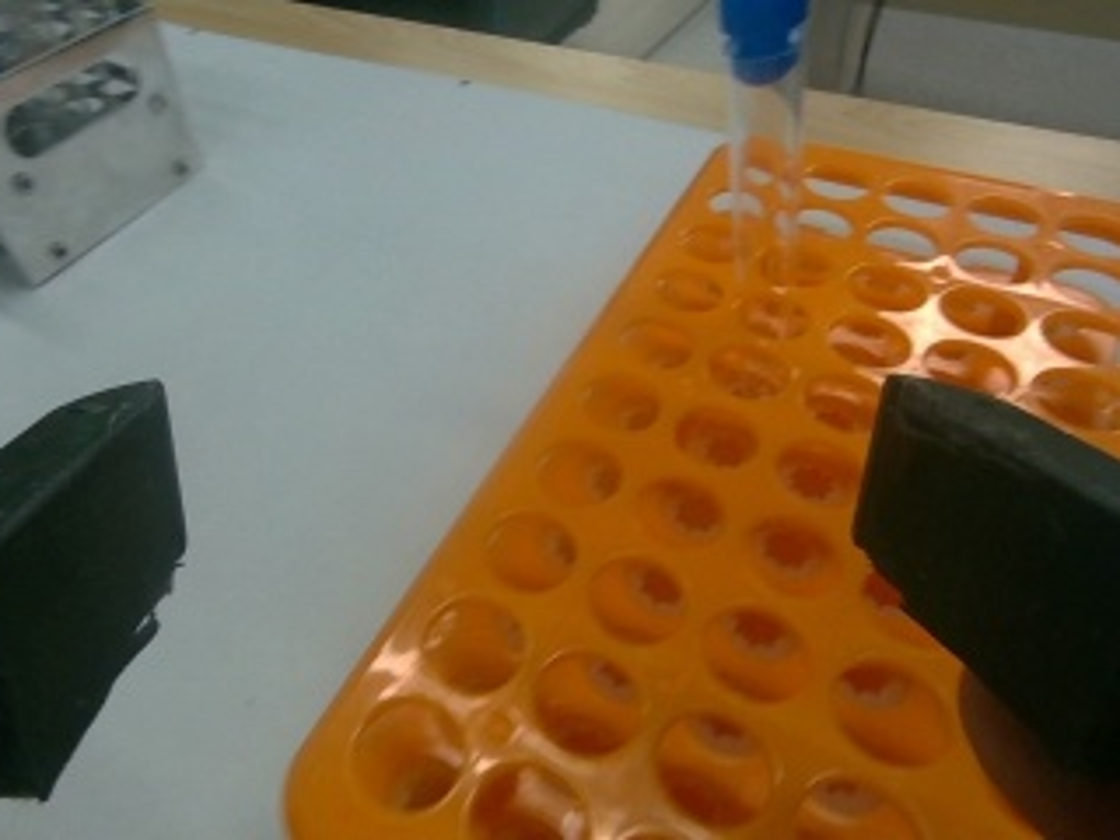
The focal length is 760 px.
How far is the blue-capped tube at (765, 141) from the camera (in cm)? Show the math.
True size ~ 1.4 cm
Opposite edges: (729, 141), (799, 141)
Apparent size = 799 - 729 = 70 px
Distance = focal length * true size / apparent size = 760 * 1.4 / 70 = 15.2 cm
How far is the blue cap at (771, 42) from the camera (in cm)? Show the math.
True size ~ 1.3 cm
Opposite edges: (726, 42), (799, 42)
Apparent size = 799 - 726 = 73 px
Distance = focal length * true size / apparent size = 760 * 1.3 / 73 = 13.5 cm
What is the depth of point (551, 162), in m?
0.339
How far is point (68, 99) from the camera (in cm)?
29.8
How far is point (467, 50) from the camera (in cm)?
47.1
